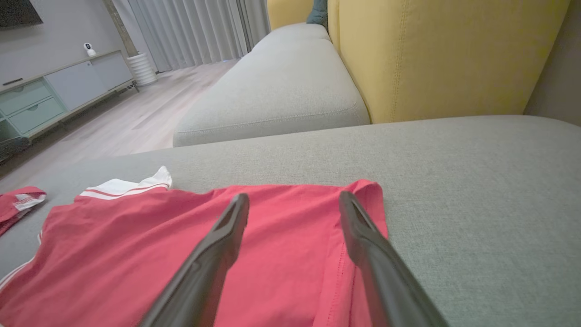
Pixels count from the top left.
Work out how far pixel (x=501, y=196) is from pixel (x=461, y=272). In inches, please. Approximately 4.3 inches
How far is it from pixel (x=181, y=57) over to pixel (x=444, y=61)? In inches, please. Approximately 159.5 inches
distance from camera to pixel (x=181, y=57)? In inches, please. Approximately 136.7 inches
